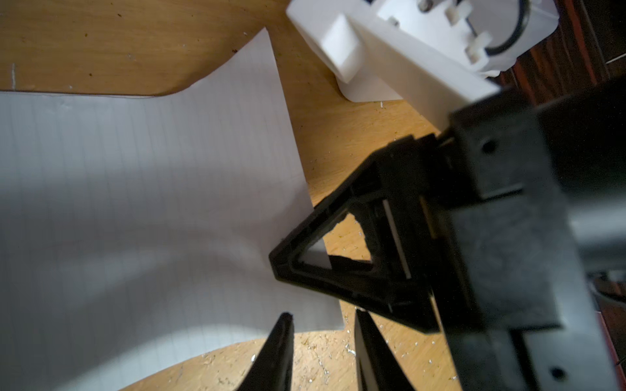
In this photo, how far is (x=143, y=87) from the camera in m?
0.14

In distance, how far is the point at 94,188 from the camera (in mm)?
122

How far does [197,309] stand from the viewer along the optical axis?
13.8cm

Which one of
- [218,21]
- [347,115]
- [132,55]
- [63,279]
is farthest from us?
[347,115]

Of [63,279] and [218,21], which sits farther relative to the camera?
[218,21]

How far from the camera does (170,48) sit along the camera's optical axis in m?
0.16

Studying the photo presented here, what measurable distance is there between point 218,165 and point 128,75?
0.07 m

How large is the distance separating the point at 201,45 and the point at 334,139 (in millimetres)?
133

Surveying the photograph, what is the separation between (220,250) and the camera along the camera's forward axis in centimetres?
15.0

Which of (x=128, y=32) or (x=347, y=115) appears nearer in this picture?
(x=128, y=32)

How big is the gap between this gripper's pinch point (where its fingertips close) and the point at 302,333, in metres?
0.10

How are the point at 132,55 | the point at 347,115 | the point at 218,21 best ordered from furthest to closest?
the point at 347,115 → the point at 218,21 → the point at 132,55

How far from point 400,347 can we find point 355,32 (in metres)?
0.25

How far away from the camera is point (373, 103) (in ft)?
0.88

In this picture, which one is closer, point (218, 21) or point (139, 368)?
point (139, 368)

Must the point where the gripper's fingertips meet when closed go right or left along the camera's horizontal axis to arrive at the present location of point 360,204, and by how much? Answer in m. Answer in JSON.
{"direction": "right", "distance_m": 0.022}

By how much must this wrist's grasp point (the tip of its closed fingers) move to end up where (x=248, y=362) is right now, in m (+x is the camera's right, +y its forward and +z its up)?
(-0.048, 0.054, -0.056)

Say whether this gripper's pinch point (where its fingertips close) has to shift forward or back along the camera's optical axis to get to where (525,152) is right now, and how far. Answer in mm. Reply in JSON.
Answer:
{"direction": "back", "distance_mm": 36}

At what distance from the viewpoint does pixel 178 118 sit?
15.1cm

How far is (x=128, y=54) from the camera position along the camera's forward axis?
5.70 inches

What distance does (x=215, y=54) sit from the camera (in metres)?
0.17

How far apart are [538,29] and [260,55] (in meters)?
0.33

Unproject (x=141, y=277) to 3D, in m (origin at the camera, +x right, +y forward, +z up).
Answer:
(-0.102, 0.127, -0.044)

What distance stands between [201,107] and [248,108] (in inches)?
1.35

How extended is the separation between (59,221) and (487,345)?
193 millimetres

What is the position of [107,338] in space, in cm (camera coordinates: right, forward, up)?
(-11.1, 11.6, -7.1)

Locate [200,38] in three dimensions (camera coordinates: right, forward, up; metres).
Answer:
(-0.092, 0.171, 0.115)
